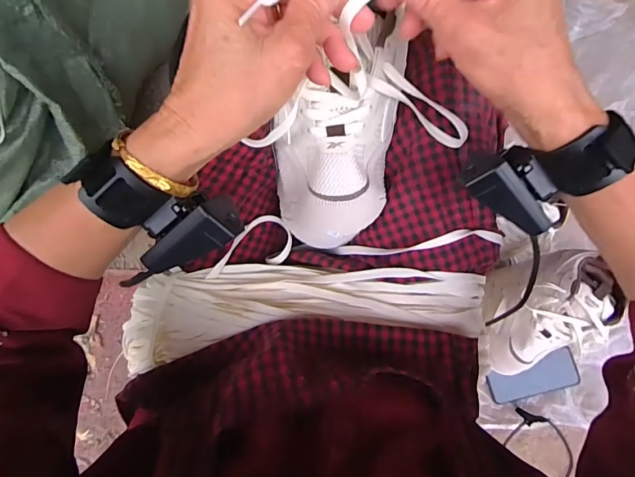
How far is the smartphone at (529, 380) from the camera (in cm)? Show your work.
Edge pixels: (489, 392), (575, 363)
Real size across the line of sight: about 16.7 cm
Size in the image = sqrt((575 - 489)^2 + (392 - 363)^2) = 91 px
Focal length: about 400 px
Distance from the camera = focal length * real size / size in the image = 400 * 16.7 / 91 = 73.4 cm
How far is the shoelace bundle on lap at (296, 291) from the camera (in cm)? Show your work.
Edge pixels: (123, 326), (485, 285)
Real size across the line of sight: about 34.2 cm
Size in the image = sqrt((485 - 123)^2 + (326 - 285)^2) = 364 px
Distance from the camera = focal length * real size / size in the image = 400 * 34.2 / 364 = 37.6 cm
